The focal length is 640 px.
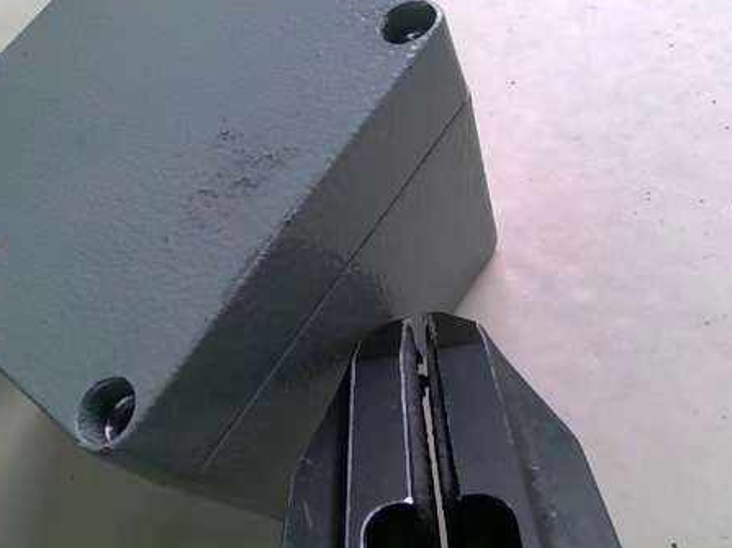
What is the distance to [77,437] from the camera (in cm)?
6.9

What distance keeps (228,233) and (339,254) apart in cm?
1.5

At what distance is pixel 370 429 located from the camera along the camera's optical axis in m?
0.073

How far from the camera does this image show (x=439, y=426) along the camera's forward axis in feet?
0.242

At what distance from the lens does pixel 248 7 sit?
9.2cm

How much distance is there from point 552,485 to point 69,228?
0.070m

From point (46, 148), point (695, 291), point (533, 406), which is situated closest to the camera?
point (533, 406)

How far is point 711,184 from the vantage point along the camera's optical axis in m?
0.128

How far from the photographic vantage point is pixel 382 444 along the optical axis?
0.229 ft

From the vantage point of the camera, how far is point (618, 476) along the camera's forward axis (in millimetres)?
108

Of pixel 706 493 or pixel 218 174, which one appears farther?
pixel 706 493

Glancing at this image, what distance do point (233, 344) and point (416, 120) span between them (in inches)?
1.55

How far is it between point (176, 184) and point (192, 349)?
0.081 feet

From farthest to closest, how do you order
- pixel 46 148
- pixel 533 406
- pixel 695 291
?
pixel 695 291 > pixel 46 148 > pixel 533 406

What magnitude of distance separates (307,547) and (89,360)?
0.118 ft

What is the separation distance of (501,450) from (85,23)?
0.296 ft

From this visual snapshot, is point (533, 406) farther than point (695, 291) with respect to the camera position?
No

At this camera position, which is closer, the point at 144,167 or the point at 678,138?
the point at 144,167

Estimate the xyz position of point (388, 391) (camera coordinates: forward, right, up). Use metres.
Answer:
(0.080, 0.003, -0.015)

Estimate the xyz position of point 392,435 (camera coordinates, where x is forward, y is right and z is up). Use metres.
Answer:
(0.071, 0.003, -0.018)

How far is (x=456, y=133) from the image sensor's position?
9.9cm

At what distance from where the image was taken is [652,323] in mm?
118

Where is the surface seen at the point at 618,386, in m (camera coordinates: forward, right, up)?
(0.114, 0.046, -0.021)
